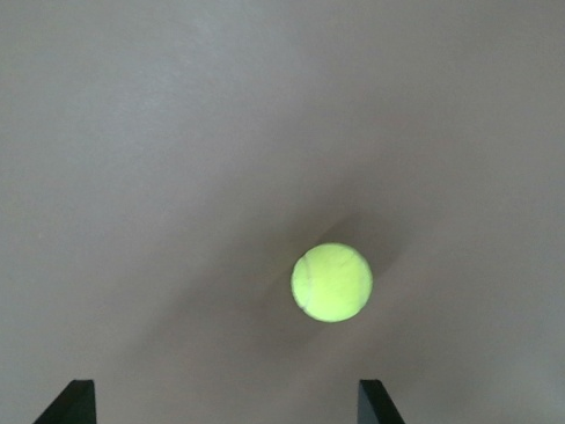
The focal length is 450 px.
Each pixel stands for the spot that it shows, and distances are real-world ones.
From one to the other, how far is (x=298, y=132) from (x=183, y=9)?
5.35 inches

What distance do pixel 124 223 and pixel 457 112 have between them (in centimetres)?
30.8

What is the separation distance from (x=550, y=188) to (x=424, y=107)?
0.147m

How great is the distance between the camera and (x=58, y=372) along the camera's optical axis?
0.393 m

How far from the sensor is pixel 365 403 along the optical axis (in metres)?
0.139

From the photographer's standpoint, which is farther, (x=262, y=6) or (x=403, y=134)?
(x=403, y=134)

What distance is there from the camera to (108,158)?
1.208 feet

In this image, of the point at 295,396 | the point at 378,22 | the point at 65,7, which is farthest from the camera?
the point at 295,396

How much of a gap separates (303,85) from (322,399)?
29.4 centimetres

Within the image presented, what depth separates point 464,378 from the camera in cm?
45.4

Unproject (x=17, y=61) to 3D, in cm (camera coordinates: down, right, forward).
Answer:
(-12.0, -21.1, 34.5)

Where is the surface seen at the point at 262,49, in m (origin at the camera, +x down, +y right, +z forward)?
(-0.135, -0.017, 0.372)

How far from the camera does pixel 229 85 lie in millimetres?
373

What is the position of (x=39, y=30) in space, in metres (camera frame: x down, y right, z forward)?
(-0.144, -0.192, 0.344)

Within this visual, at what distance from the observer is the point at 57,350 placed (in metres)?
0.389

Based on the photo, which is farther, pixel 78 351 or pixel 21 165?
pixel 78 351

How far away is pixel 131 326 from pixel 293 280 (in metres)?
0.153

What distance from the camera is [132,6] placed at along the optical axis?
13.83 inches

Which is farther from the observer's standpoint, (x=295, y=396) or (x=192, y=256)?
(x=295, y=396)

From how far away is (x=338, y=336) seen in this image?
42.7cm

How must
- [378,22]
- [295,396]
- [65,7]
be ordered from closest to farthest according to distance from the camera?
[65,7], [378,22], [295,396]

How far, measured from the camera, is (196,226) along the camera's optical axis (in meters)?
0.389

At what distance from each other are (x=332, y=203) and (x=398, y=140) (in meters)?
0.080
